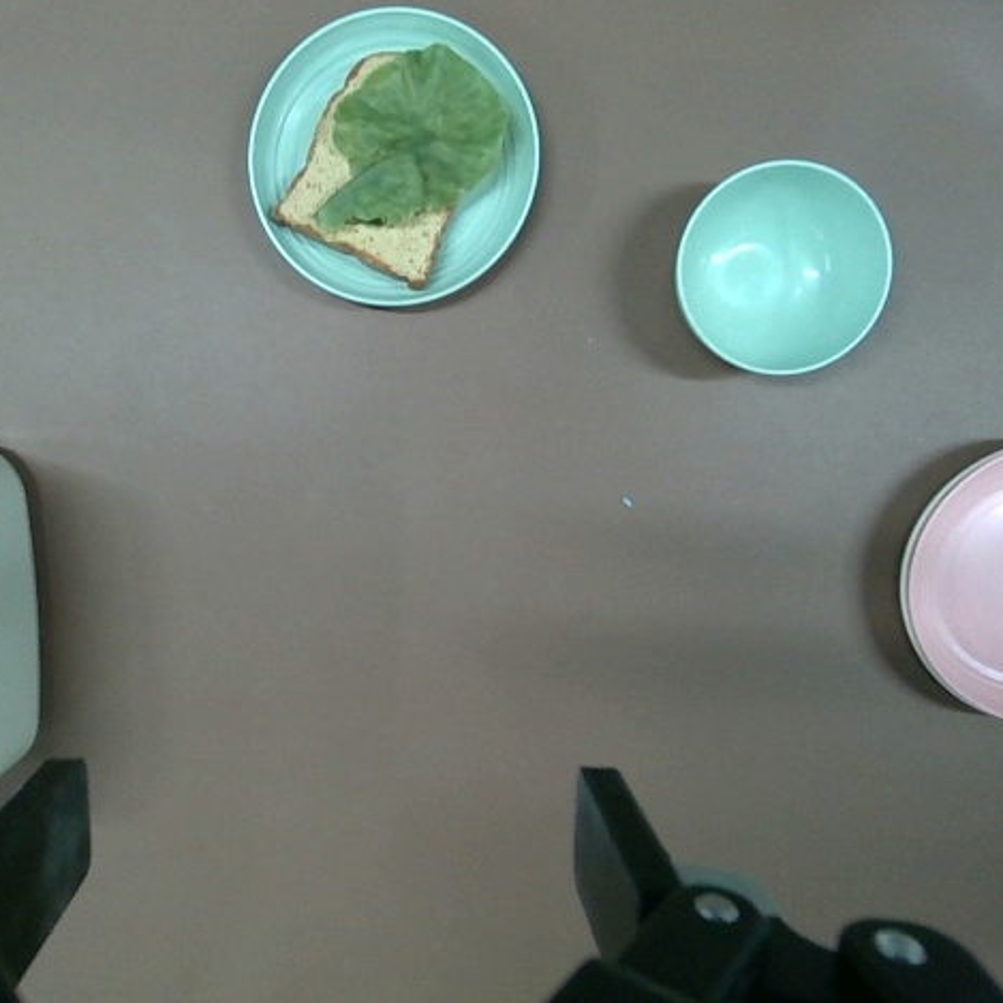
Operator: How about the blue plate at pixel column 490, row 217, does it exceed 16 centimetres across? Yes or no?
Robot: yes
Operator: I'd like the distance from the camera to the pink plate at pixel column 984, row 554. Reply in plain English.
Robot: The depth of the pink plate at pixel column 984, row 554 is 56.2 centimetres.
Operator: Where along the depth axis is the blue plate at pixel column 490, row 217, counting from the camera? Reply in plain English.
Robot: Seen from the camera, the blue plate at pixel column 490, row 217 lies at a depth of 57.4 centimetres.
